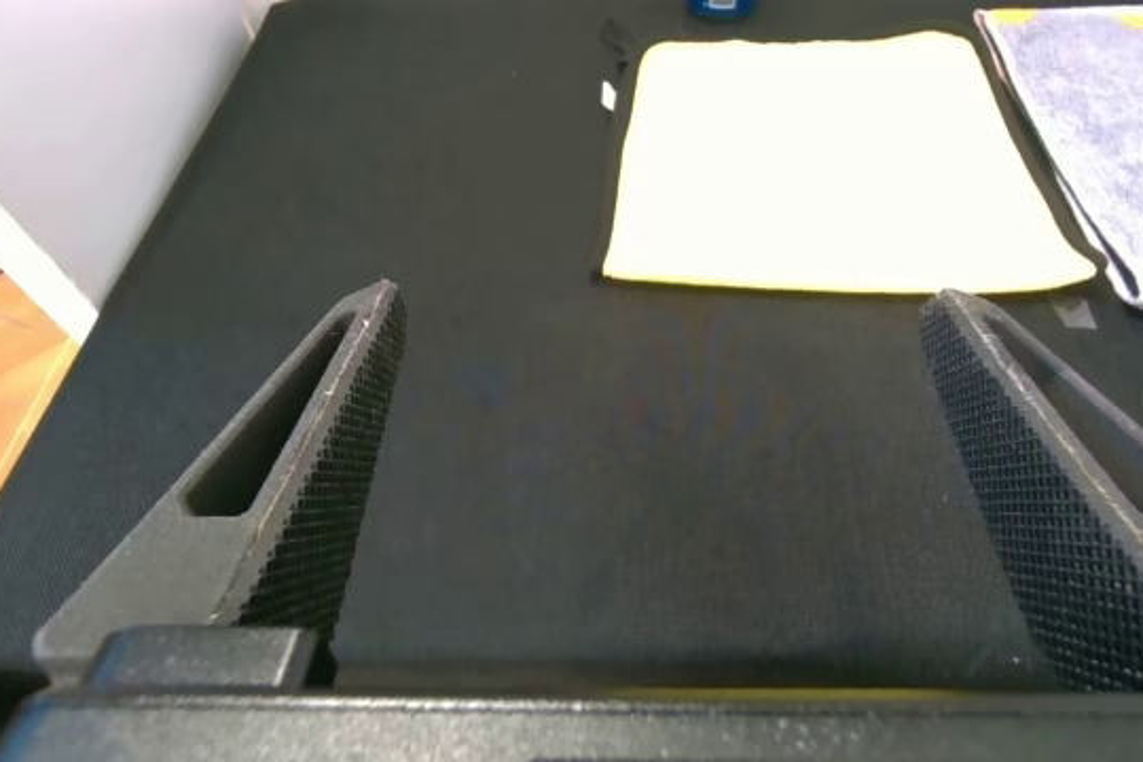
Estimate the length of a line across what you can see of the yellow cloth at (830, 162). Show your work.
True size ≈ 29.0 cm
Opposite edges: (623, 162), (1021, 162)
Size in pixels = 1021 - 623 = 398 px
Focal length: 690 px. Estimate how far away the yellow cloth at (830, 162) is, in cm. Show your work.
Depth = focal length · true size / size in pixels = 690 · 29.0 / 398 = 50.3 cm
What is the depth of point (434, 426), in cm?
36.1
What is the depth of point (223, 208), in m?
0.469
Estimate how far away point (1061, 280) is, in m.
0.421
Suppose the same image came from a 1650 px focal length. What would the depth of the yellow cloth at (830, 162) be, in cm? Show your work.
Depth = focal length · true size / size in pixels = 1650 · 29.0 / 398 = 120.2 cm
